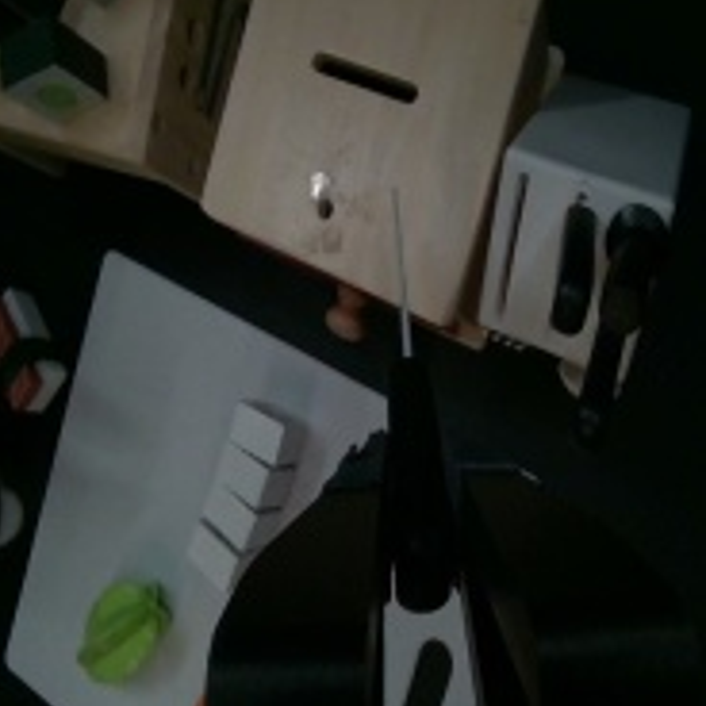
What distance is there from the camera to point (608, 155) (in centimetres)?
26.2

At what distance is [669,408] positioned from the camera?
1.102 ft

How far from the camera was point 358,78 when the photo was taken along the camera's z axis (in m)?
0.302

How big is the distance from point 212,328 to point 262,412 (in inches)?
2.69

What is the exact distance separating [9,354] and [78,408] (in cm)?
5.6

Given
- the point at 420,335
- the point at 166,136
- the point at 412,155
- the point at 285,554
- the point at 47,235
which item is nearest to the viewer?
the point at 285,554

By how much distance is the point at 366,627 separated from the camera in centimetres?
7.5

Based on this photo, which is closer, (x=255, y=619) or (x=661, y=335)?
(x=255, y=619)

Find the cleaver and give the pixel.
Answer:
(404, 320)

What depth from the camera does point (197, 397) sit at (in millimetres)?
425

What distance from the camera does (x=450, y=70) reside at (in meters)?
0.272

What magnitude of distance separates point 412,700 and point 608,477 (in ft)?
0.517

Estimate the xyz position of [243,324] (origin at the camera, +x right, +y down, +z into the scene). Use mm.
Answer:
(-74, -14, 416)

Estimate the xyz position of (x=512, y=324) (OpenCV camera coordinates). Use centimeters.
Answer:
(7.2, -1.0, 27.1)

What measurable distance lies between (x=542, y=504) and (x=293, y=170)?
222 mm

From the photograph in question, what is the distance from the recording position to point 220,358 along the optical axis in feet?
1.380

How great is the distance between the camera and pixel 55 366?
0.461m
